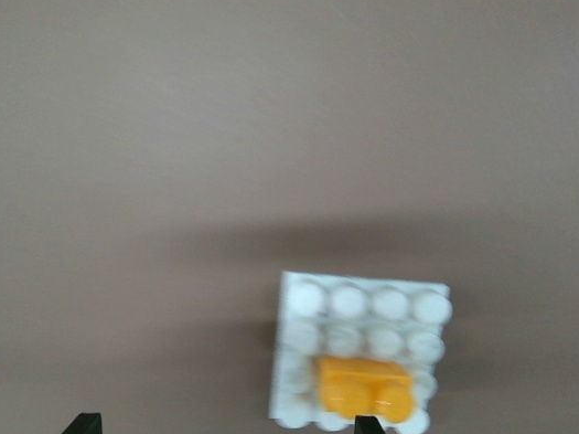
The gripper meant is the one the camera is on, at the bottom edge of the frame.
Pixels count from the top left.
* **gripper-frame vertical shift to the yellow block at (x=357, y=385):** 1.5 inches down.
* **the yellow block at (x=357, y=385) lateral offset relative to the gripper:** 3.2 inches to the right.
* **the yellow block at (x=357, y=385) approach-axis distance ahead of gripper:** 5.4 inches.
